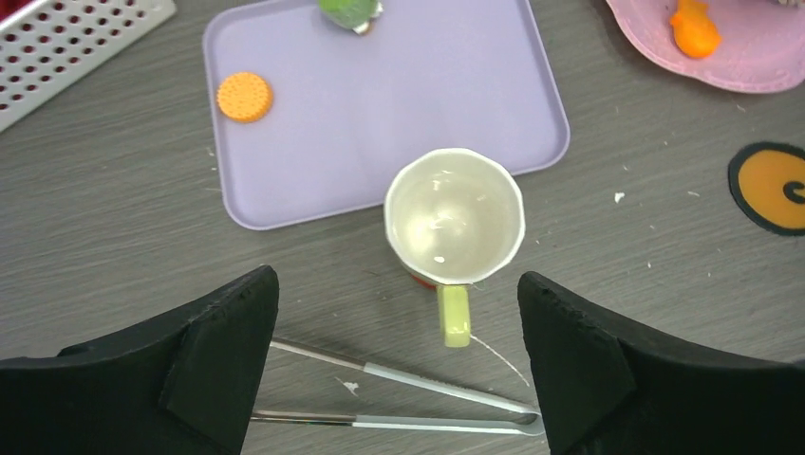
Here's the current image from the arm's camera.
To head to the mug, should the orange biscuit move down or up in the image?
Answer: down
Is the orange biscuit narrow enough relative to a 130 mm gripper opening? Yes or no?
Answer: Yes
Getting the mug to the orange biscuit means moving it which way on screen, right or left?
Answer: left
